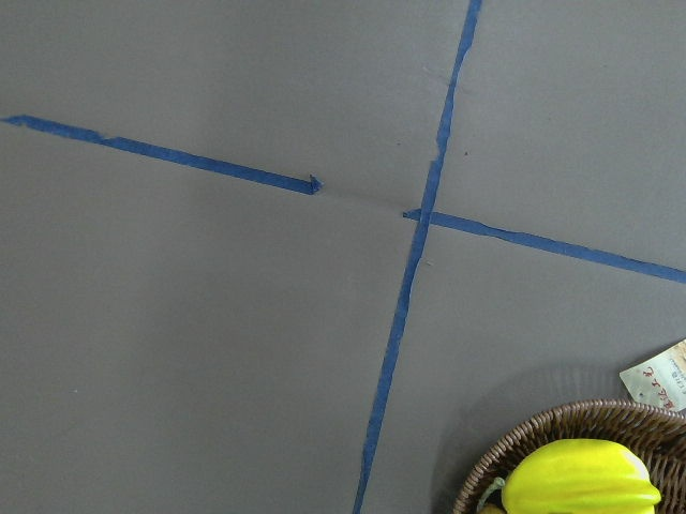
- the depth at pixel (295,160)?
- About 39.9 centimetres
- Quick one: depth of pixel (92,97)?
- About 40.1 centimetres
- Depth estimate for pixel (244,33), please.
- About 40.6 centimetres
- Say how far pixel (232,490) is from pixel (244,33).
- About 36.5 centimetres
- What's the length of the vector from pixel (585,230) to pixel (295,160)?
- About 24.0 centimetres
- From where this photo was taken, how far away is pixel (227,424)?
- About 38.6 centimetres
